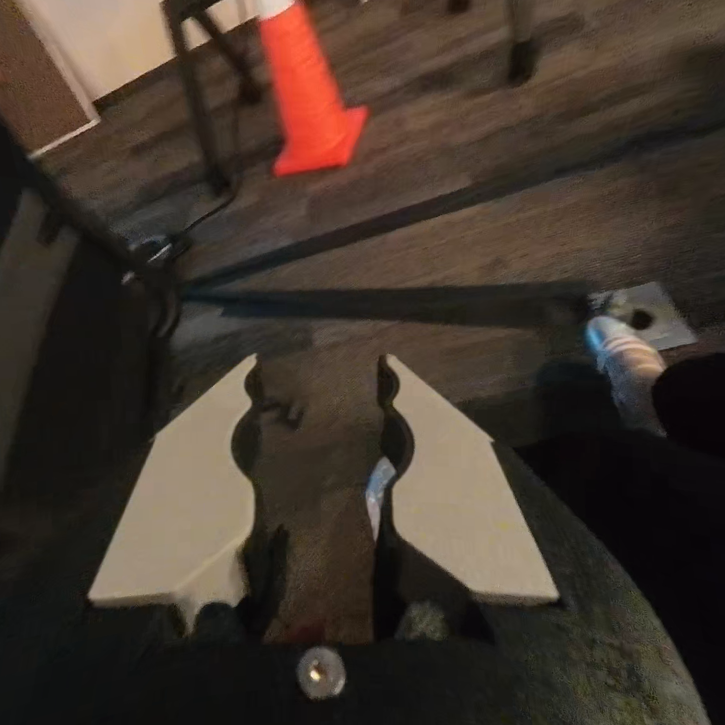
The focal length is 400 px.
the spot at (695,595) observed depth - 17.4 cm
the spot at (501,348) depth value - 89.6 cm
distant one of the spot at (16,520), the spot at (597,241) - the spot at (597,241)
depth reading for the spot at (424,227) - 118.5 cm
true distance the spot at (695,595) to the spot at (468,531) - 17.1 cm
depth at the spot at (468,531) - 7.2 cm
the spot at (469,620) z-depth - 6.2 cm
